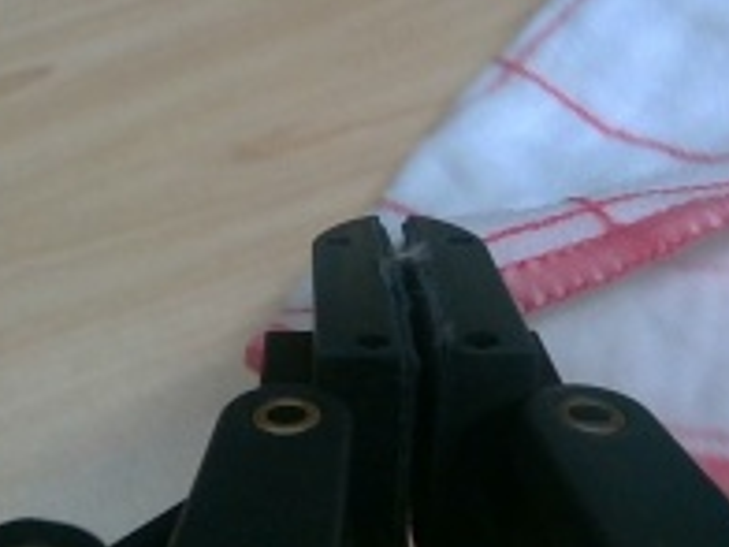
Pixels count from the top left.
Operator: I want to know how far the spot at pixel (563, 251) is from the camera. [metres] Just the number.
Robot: 0.157
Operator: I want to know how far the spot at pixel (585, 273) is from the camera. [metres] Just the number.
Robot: 0.161
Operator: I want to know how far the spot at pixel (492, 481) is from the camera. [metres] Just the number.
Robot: 0.078
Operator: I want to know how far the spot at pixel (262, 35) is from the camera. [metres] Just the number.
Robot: 0.219
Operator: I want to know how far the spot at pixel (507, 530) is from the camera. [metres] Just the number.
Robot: 0.078
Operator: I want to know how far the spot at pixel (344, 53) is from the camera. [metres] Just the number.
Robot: 0.215
